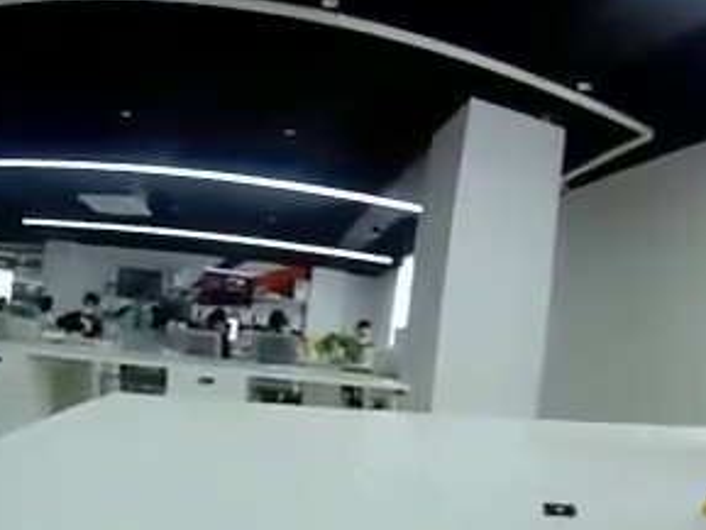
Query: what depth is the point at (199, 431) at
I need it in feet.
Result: 2.3
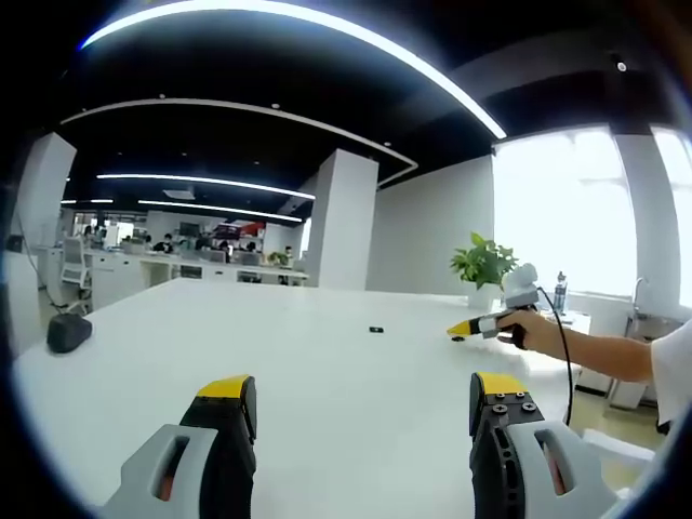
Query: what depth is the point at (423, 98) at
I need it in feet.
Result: 6.0
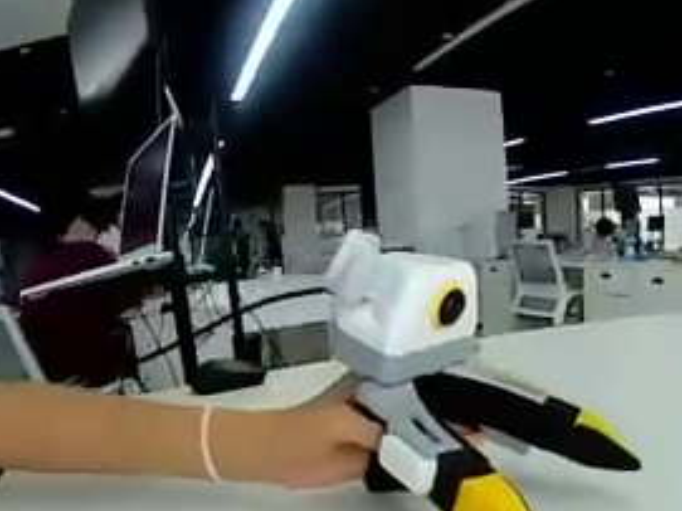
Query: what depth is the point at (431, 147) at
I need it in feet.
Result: 16.6
